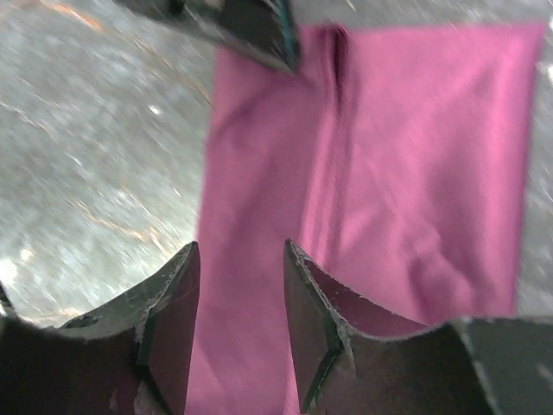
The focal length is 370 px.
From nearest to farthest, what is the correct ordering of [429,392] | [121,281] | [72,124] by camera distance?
[429,392] < [121,281] < [72,124]

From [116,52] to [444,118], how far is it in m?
0.213

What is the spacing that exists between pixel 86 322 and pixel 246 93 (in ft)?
0.590

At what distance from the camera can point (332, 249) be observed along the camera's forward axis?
0.202 metres

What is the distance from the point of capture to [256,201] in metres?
0.214

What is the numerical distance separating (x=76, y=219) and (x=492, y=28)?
0.268 meters

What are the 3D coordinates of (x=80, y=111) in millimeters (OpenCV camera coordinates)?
(-136, -67, 248)

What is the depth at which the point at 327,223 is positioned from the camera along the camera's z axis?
8.05 inches

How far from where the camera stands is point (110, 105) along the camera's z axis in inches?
9.63

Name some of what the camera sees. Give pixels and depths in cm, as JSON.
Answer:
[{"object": "napkin", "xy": [416, 156], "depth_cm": 20.3}]

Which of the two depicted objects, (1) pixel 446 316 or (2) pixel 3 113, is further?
(2) pixel 3 113

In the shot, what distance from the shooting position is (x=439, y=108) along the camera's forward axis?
0.672 feet

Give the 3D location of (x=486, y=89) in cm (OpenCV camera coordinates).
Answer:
(10.8, -6.1, 20.2)

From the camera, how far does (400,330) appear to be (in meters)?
0.068

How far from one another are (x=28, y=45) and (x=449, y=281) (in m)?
0.325

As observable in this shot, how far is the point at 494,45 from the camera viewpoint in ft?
0.668

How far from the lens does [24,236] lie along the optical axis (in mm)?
243

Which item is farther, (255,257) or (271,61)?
(255,257)
